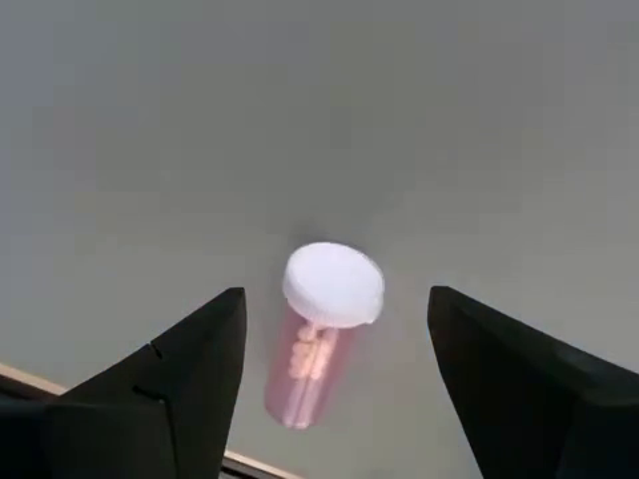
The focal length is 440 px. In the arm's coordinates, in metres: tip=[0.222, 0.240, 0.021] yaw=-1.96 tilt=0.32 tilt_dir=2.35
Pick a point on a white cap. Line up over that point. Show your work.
White cap: pixel (320, 319)
Spot straight below the gripper: (346, 302)
Offset right in the picture ≈ -0.007 m
Offset up in the picture ≈ -0.004 m
Picture right, in the arm's axes = (cos(yaw), sin(yaw)) = (cos(-1.96), sin(-1.96)) = (-0.379, -0.925)
Picture up, in the arm's axes = (-sin(yaw), cos(yaw)) = (0.925, -0.379)
Move = offset right × picture right + offset up × picture up = -0.007 × (-0.379, -0.925) + (-0.004) × (0.925, -0.379) = (-0.001, 0.008) m
Goal = tip + move = (0.222, 0.240) + (-0.001, 0.008) = (0.221, 0.248) m
Distance to move = √((-0.001)² + 0.008²) = 0.008 m
Lined up already (within 0.02 m)? 0.008 < 0.02, so yes
